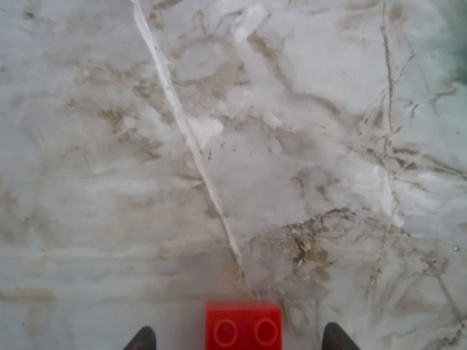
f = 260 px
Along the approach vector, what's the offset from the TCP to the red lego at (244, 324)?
Still 0.9 centimeters.
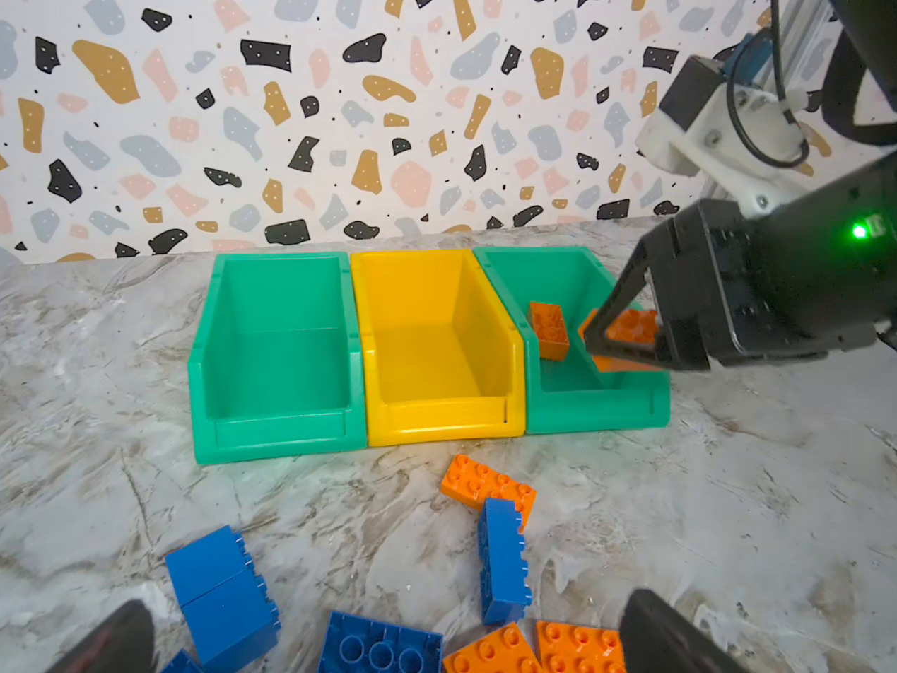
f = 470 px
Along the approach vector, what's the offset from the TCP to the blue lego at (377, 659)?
Still 9.4 centimeters.
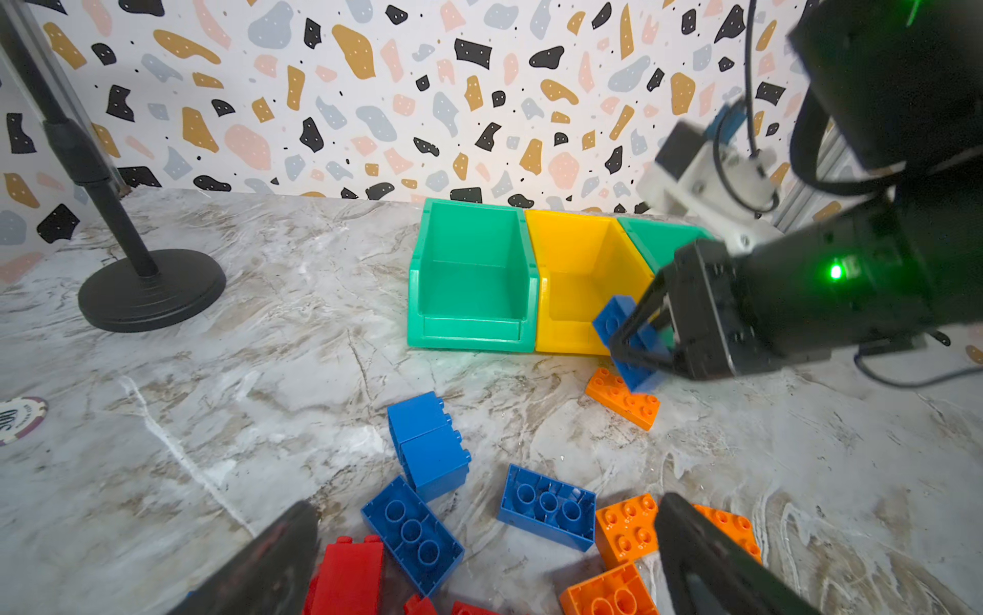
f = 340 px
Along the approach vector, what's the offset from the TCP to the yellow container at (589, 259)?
Still 38.9 centimeters.
